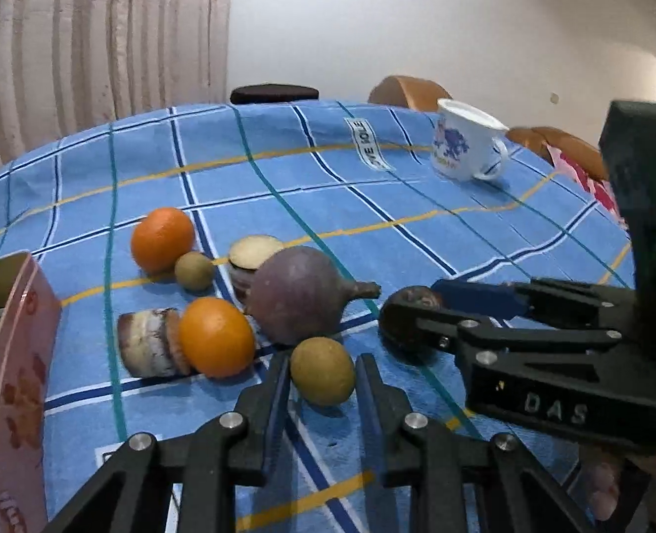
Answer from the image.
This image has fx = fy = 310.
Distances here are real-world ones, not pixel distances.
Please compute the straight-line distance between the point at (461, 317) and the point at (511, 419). 2.1in.
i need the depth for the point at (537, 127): 82.0in.
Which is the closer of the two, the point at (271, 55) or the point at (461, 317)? The point at (461, 317).
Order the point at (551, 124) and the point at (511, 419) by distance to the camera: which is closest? The point at (511, 419).
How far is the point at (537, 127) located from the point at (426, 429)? 120.7in.
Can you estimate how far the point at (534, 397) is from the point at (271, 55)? 104.7in.
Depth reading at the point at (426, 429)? 2.8in.
